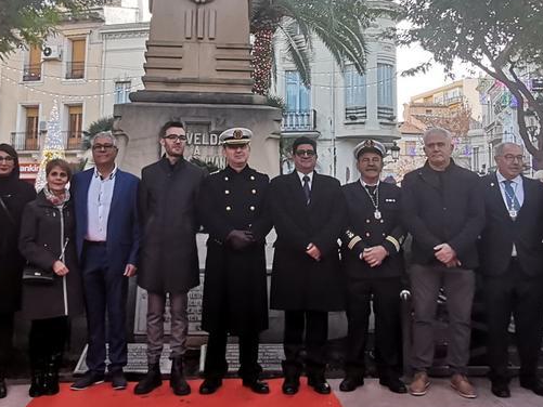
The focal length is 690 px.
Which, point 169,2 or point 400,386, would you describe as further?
point 169,2

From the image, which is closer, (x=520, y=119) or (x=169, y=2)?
(x=169, y=2)

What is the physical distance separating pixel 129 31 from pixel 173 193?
109 ft

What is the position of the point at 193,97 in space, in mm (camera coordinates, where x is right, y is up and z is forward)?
(-888, 1201, 7654)

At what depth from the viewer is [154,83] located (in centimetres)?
794

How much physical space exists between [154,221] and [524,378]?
325cm

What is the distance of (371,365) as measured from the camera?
245 inches

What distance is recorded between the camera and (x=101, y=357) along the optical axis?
5507 mm

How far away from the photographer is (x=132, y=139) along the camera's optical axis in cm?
732

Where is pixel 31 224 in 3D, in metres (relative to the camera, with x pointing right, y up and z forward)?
(-1.83, -0.15, 5.19)

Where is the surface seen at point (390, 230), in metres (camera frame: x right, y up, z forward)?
(0.94, -0.20, 5.58)

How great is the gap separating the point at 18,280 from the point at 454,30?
13.4 m

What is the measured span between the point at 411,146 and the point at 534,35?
56.0 m

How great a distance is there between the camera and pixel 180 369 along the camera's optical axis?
5391 mm

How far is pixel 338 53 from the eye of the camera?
58.2 ft

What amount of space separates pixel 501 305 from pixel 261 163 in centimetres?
278

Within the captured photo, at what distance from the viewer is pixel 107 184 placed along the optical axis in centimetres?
541

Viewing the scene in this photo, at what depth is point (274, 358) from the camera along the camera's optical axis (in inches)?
244

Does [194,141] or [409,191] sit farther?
[194,141]

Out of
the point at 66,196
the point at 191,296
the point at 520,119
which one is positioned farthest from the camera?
the point at 520,119

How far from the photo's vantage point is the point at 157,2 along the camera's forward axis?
803 centimetres

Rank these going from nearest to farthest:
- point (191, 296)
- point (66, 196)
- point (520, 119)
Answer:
point (66, 196) → point (191, 296) → point (520, 119)

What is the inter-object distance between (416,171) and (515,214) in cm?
86
